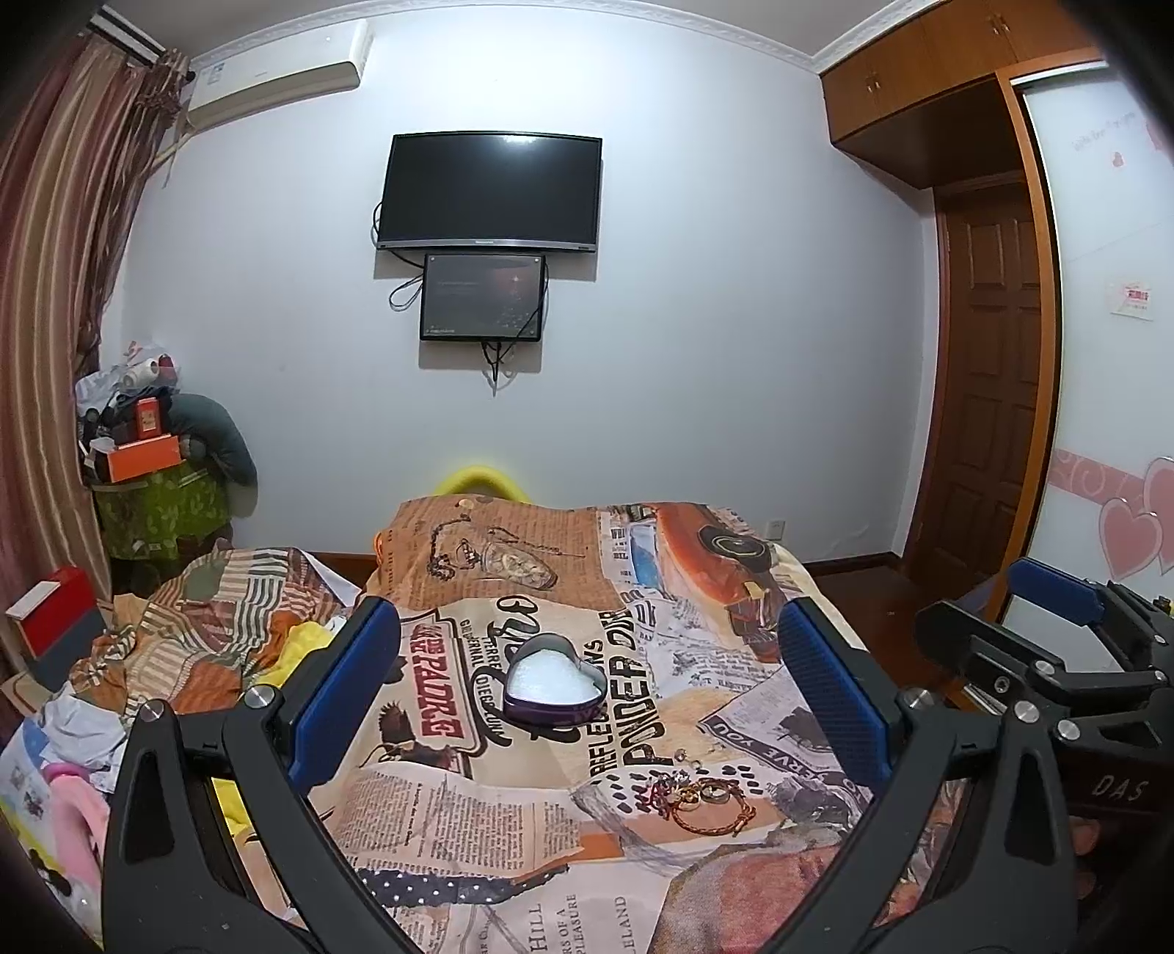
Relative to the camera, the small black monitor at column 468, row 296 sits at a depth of 52.3 inches.
